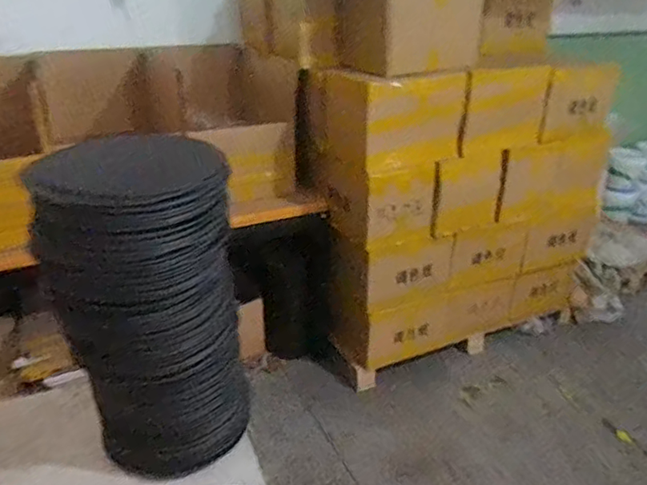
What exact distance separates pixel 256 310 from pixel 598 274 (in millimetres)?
1589

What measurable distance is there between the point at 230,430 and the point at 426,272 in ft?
4.099

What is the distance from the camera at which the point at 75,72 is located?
6.787ft

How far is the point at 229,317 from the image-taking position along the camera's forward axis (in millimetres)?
868

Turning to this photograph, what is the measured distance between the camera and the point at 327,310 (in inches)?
81.97

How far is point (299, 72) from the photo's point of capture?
188.4 centimetres

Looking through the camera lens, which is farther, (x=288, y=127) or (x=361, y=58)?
(x=288, y=127)

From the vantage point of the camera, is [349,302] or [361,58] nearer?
[361,58]

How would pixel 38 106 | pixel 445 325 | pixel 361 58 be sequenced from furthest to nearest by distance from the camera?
1. pixel 445 325
2. pixel 361 58
3. pixel 38 106

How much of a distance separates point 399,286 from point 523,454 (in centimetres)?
71.4

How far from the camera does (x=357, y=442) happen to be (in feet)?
6.085

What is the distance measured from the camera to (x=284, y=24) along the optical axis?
74.17 inches

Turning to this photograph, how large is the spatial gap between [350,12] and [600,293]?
69.90 inches

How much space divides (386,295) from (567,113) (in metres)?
0.920

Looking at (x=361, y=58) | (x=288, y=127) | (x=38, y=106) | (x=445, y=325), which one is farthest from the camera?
(x=445, y=325)

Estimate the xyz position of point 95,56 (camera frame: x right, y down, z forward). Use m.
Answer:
(-0.851, -0.695, 2.031)

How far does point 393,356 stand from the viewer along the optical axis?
2.109 m

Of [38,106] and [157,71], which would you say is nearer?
[38,106]

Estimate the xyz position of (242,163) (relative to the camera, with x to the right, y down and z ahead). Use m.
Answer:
(-0.313, -0.304, 2.094)

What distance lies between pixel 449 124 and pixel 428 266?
1.736ft

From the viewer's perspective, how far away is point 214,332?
857mm

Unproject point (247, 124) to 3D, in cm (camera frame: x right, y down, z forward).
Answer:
(-28.3, -44.1, 203.3)

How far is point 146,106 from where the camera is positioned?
2.138 m
